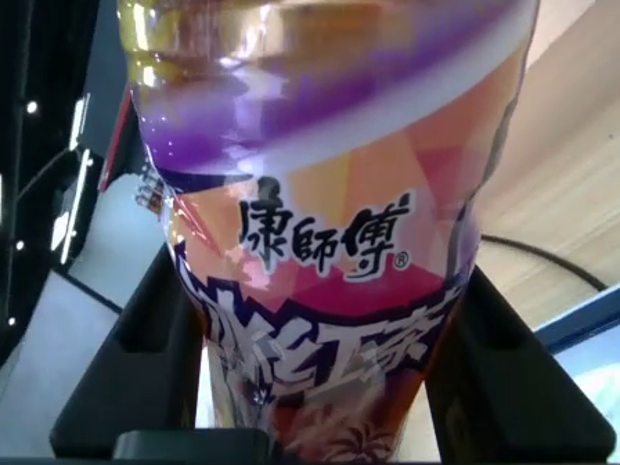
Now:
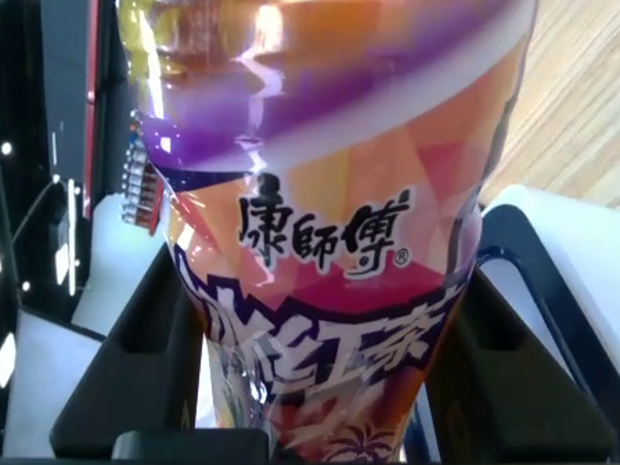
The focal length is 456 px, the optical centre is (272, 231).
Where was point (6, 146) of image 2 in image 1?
[32, 105]
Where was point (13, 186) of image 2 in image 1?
[28, 145]
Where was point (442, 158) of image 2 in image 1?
on the gripper
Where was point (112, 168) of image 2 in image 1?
[136, 148]
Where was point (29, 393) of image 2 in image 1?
[37, 354]
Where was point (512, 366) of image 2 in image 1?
on the gripper
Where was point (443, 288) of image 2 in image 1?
on the gripper
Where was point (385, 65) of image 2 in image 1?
on the gripper
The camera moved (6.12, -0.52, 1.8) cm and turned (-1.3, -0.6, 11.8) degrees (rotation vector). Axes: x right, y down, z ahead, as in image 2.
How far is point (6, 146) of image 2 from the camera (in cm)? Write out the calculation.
Same point in image 1: (32, 105)
Lens distortion: small
Corrected for the turn = (32, 105) rotated by (1.3, 0.6, -11.8) degrees = (15, 146)
Disparity in x = 15 - 6 = 9 px, too small to triangulate
Estimated depth ≈ 331.9 cm
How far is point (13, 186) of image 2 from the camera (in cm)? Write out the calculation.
Same point in image 1: (28, 145)
Lens distortion: small
Corrected for the turn = (28, 145) rotated by (1.3, 0.6, -11.8) degrees = (20, 186)
Disparity in x = 20 - 13 = 7 px, too small to triangulate
Estimated depth ≈ 348.3 cm
